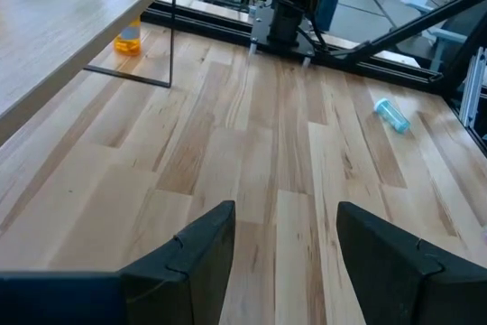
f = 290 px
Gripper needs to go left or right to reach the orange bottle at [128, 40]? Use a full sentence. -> To center on the orange bottle at [128, 40], the arm must translate left.
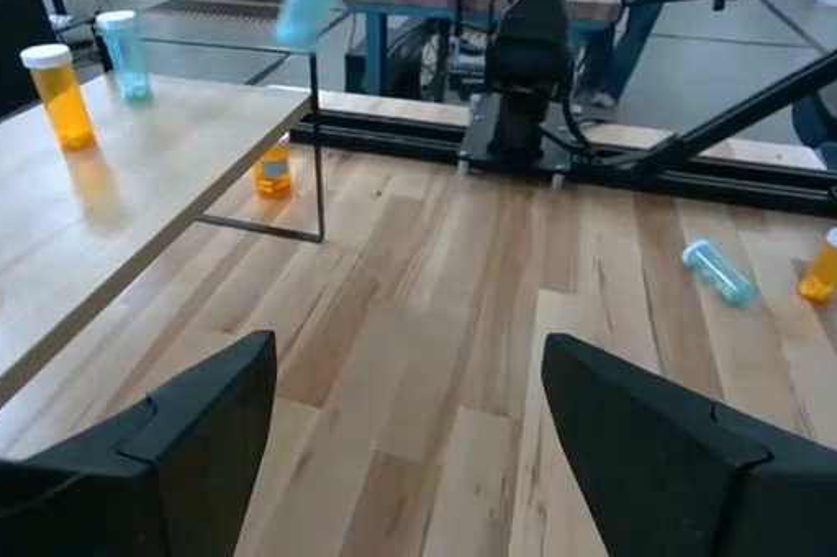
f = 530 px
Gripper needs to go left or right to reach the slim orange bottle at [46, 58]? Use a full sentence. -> To center on the slim orange bottle at [46, 58], the arm must translate left.
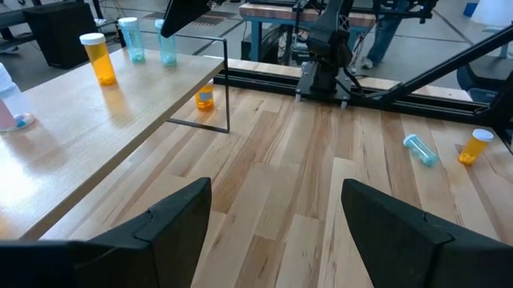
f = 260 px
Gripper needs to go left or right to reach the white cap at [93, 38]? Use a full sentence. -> To center on the white cap at [93, 38], the arm must translate left.
